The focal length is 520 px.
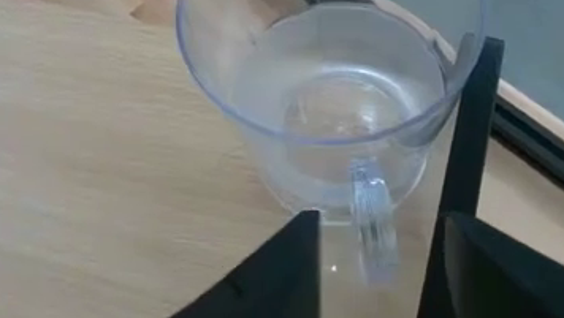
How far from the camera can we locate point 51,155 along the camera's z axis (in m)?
0.206

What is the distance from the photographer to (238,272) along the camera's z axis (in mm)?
77

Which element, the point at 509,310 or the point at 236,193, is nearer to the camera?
the point at 509,310

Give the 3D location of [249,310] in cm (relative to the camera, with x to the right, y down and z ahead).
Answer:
(-0.4, 1.9, 6.5)

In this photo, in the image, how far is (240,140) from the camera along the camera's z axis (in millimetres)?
198

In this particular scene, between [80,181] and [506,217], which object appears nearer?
[80,181]

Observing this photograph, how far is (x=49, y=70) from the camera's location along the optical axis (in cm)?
22.0

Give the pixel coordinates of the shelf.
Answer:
(453, 193)

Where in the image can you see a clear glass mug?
[325, 68]

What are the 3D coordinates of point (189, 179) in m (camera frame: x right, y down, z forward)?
(-0.033, 0.007, 0.195)

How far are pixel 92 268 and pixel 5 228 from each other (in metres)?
0.037

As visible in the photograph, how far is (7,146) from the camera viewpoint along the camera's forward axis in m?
0.210

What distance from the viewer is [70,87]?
216mm

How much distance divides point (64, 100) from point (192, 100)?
51 mm

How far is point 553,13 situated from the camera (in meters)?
1.336

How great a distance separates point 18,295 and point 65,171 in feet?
0.148

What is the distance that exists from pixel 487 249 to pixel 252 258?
0.039 metres

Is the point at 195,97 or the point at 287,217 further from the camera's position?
the point at 195,97

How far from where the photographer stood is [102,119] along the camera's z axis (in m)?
0.209
